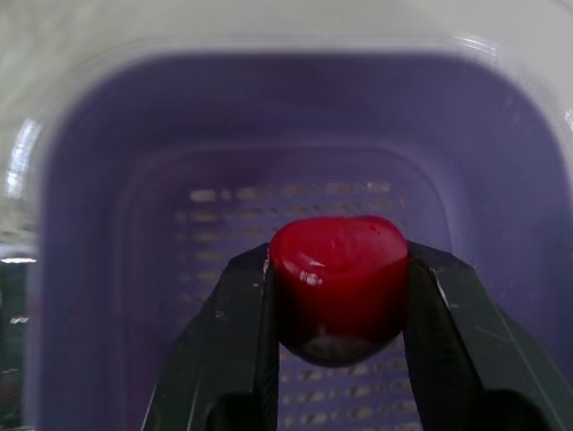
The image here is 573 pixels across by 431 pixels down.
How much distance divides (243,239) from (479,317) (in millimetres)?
123

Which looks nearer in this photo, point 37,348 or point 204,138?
point 37,348

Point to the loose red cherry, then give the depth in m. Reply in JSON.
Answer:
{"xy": [338, 286], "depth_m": 0.078}

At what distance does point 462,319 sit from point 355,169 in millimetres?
131

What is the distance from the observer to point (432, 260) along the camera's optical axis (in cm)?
7.9

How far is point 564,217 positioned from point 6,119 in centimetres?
21.6

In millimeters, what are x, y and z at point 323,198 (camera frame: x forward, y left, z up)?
(185, -15, 7)

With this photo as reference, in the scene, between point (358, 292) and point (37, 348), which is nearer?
point (358, 292)

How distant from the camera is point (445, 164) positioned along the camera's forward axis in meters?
0.19

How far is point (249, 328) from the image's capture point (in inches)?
2.54

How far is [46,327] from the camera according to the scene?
10.9cm

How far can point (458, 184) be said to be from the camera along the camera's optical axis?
0.606ft

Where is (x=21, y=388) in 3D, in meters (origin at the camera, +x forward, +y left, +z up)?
(0.100, 0.060, -0.039)

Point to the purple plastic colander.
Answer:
[103, 289]

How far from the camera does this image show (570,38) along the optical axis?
23.4 centimetres

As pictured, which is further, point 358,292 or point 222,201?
point 222,201

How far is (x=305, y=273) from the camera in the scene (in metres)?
0.08

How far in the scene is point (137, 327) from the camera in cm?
16.3
